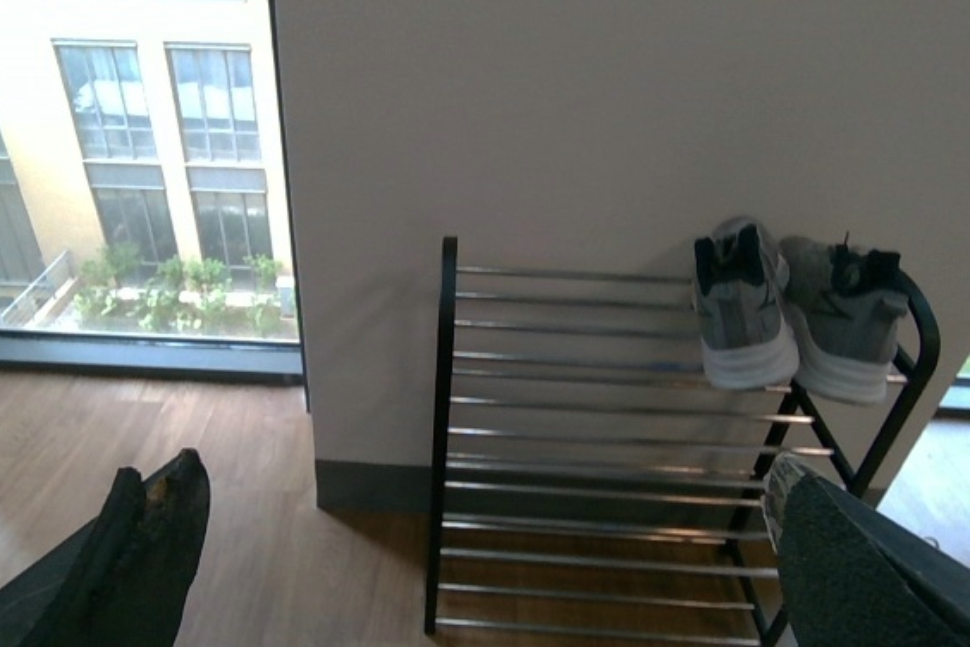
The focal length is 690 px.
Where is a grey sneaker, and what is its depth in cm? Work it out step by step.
Position in the image: (845, 301)
Endpoints: (845, 245), (845, 400)
Size in the image = 400 - 245 = 155 px
Physical size ≈ 14.8 cm
Distance from the camera = focal length * physical size / size in the image = 690 * 14.8 / 155 = 65.9 cm
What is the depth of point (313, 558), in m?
1.033
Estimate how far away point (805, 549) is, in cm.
8.9
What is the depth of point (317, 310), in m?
0.856
